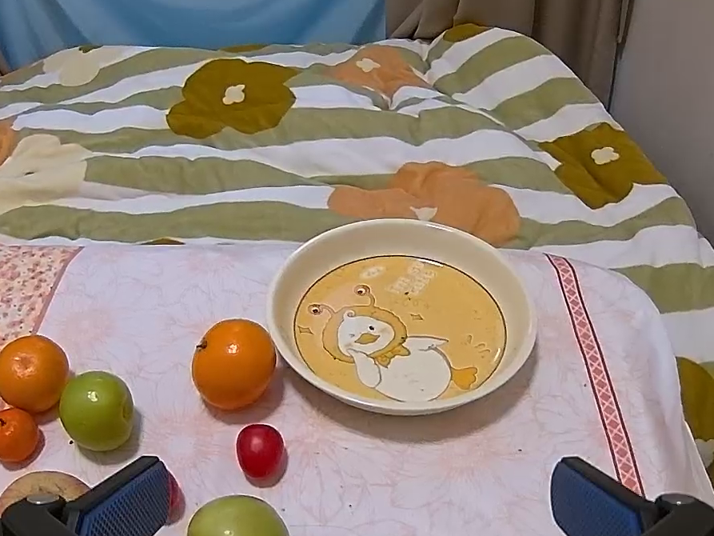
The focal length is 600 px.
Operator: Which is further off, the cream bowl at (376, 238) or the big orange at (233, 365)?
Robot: cream bowl
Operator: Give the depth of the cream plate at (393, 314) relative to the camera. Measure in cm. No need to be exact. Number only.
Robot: 47
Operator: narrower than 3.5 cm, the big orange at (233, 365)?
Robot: no
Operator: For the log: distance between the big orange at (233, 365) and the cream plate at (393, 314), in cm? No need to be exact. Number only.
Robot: 14
